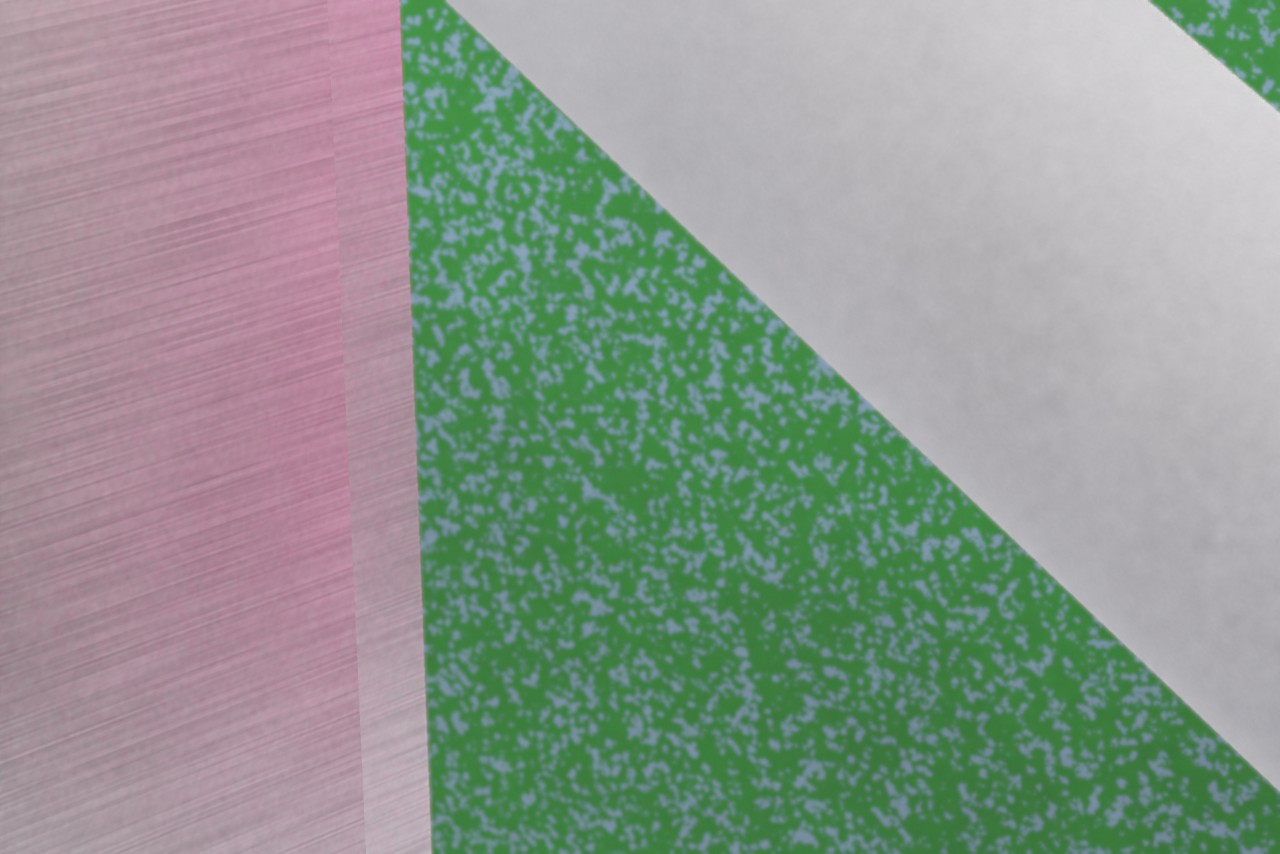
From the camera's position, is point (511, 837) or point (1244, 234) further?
point (511, 837)

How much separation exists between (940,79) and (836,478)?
1.258ft

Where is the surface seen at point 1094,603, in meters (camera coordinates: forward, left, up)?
(0.444, -0.058, -0.022)

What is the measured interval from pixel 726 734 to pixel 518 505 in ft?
0.251

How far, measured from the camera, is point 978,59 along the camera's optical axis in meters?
0.437

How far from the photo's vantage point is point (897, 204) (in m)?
0.438

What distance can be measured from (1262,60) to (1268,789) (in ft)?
0.550

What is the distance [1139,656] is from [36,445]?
171 millimetres

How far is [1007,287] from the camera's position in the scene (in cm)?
43.0

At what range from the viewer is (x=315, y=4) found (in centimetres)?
33.5

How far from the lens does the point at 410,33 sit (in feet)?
2.749

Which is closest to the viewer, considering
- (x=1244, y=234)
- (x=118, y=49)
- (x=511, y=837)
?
(x=118, y=49)

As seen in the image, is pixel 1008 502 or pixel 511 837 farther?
pixel 511 837

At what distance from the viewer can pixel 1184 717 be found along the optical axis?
0.789 metres

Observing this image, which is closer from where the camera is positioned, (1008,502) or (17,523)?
(17,523)

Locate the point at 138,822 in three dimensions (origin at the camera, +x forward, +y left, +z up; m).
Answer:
(0.346, 0.050, -0.039)

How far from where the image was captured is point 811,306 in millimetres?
453

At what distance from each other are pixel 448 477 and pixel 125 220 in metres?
0.550

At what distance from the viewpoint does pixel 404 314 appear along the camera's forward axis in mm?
369

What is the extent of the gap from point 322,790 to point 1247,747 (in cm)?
13.0

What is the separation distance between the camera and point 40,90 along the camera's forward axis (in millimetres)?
316

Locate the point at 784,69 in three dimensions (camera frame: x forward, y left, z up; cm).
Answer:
(44.5, -1.8, 4.5)

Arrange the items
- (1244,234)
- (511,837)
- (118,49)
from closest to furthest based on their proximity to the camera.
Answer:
(118,49)
(1244,234)
(511,837)
